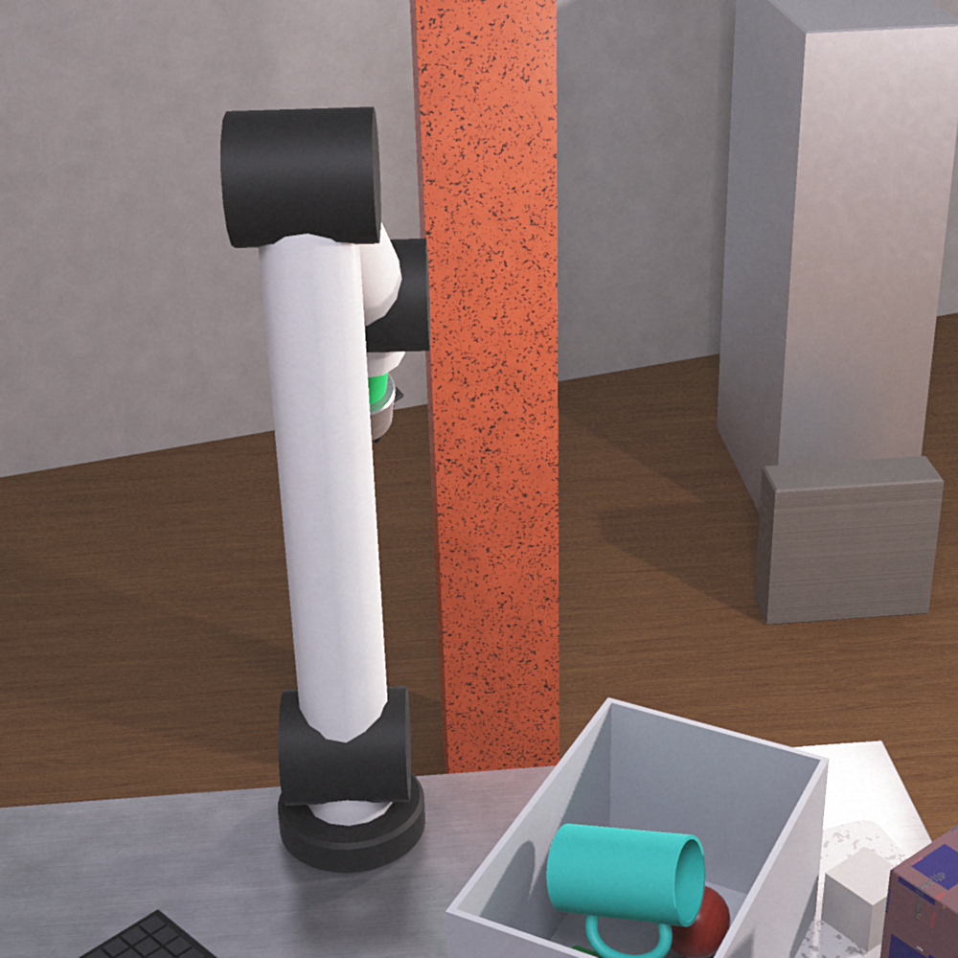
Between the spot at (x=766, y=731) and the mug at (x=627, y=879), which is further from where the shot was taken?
spot at (x=766, y=731)
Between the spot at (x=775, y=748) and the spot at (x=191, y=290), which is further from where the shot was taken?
spot at (x=191, y=290)
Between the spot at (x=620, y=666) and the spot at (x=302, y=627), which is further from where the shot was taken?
spot at (x=620, y=666)
